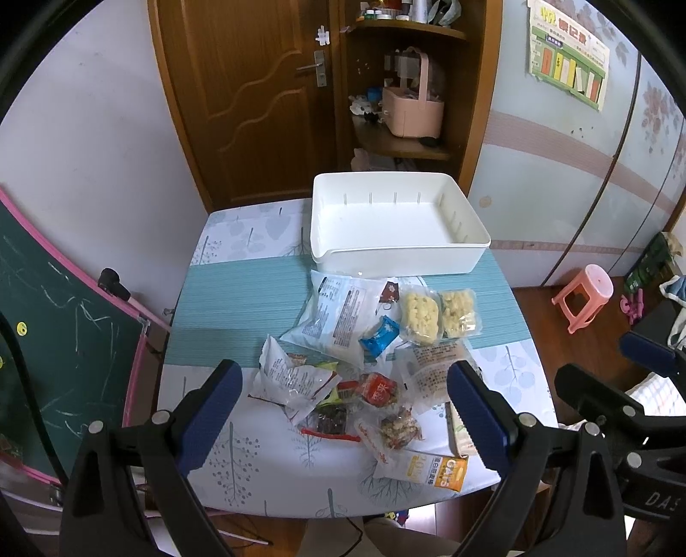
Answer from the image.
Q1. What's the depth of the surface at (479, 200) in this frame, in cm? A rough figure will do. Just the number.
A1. 79

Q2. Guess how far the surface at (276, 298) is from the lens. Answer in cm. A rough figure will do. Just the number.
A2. 45

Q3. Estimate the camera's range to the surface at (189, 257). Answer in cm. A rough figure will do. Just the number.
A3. 131

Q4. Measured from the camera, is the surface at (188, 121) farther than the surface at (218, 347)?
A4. yes

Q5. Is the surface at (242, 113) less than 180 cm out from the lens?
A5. yes

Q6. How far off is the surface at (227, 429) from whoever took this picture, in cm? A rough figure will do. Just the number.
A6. 32

